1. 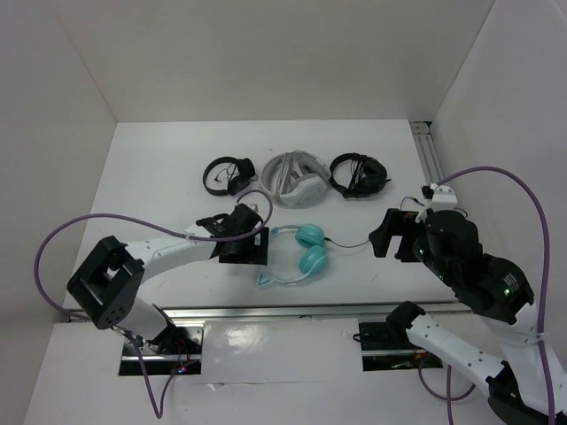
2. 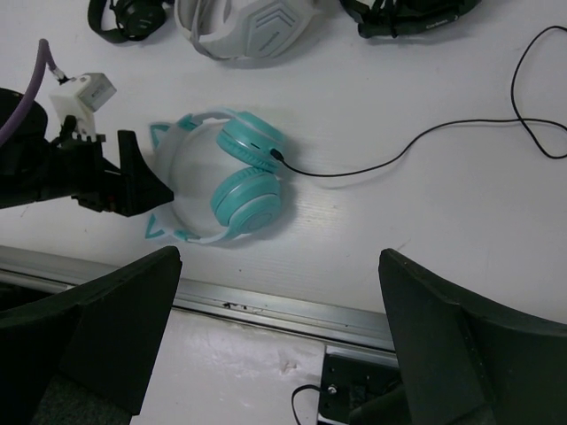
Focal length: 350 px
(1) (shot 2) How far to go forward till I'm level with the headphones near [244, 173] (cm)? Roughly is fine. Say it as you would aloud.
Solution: Twenty-one centimetres
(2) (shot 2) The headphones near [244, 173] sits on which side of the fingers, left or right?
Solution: Left
